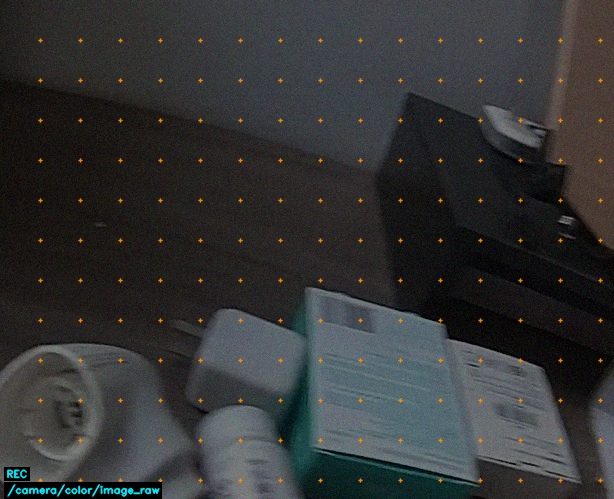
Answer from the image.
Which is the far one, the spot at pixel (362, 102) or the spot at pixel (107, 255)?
The spot at pixel (362, 102).
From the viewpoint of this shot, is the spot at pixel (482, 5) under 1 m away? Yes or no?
Yes.
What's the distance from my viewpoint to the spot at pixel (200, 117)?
About 0.513 m.
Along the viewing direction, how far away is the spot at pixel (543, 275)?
About 0.328 m.
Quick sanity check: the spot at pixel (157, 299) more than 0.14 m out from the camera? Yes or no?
Yes.
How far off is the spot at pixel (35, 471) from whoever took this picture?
About 0.196 m.
